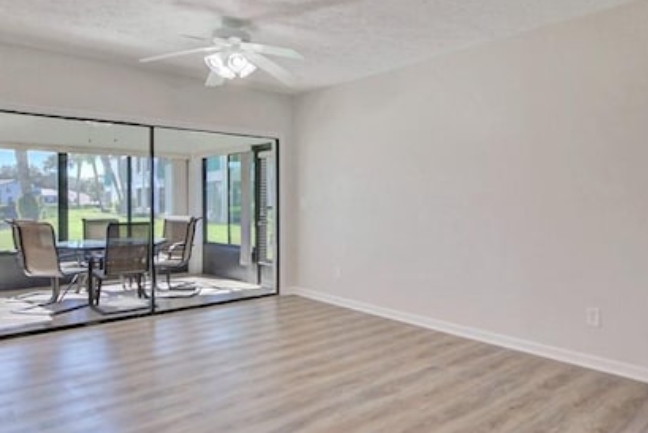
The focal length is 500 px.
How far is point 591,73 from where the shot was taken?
337 centimetres

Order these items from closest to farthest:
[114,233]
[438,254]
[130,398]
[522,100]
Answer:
[130,398] → [522,100] → [438,254] → [114,233]

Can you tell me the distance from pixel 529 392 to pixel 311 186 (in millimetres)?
3794

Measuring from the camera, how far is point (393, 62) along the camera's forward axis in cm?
478

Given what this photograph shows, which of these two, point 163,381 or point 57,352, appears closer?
point 163,381

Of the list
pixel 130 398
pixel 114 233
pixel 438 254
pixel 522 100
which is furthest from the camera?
pixel 114 233

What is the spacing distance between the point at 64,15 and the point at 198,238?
4029 millimetres

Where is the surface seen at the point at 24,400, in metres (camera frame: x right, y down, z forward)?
(-1.78, 1.11, 3.26)

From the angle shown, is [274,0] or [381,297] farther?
[381,297]

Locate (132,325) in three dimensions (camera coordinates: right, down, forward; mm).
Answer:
(-1821, 1053, 5082)

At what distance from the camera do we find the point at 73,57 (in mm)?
4871

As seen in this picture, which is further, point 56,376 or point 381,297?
point 381,297

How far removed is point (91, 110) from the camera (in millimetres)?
4986

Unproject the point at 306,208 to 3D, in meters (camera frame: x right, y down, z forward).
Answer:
(-0.19, -0.10, 6.33)

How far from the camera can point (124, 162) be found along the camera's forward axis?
576cm

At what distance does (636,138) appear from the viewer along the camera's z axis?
3.14 m

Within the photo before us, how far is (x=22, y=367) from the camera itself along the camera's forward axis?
3.90 m

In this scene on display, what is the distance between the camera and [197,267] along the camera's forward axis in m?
7.73

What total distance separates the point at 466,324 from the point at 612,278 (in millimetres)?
1395

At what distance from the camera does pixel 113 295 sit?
6331 mm

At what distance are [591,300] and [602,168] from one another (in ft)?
3.16

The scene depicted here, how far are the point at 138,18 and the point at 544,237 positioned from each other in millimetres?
3469

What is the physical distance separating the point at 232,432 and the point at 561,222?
2684mm
